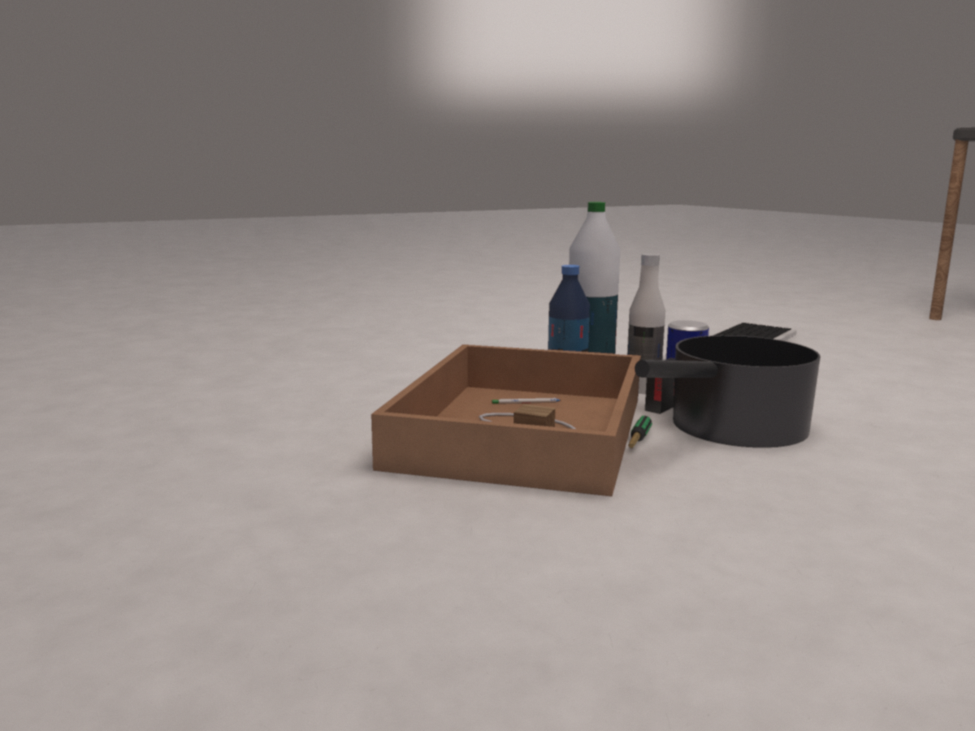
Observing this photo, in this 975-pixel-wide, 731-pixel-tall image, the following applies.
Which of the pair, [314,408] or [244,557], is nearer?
[244,557]

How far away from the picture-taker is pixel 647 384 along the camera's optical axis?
1.228 m

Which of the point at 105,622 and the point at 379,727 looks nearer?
the point at 379,727

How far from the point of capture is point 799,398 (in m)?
1.078

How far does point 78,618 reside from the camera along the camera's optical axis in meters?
0.673

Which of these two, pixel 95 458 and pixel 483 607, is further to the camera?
pixel 95 458

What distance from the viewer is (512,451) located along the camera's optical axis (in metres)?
0.942

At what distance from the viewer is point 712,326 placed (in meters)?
1.885

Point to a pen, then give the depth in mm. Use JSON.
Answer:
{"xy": [525, 400], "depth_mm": 1263}

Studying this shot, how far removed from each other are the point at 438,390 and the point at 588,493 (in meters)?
0.349

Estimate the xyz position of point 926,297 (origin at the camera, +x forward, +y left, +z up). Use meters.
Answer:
(2.300, -1.276, 0.197)

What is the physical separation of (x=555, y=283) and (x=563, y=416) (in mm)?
1379

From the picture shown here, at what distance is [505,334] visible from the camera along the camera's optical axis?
1785mm

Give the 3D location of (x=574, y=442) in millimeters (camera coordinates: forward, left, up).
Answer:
(919, -101, -89)

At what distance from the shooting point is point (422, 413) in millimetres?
1134

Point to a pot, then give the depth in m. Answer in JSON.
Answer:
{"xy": [741, 391], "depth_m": 1.067}

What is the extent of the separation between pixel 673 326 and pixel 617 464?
400 mm

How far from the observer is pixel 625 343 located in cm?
170.4

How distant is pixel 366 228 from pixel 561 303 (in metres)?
3.367
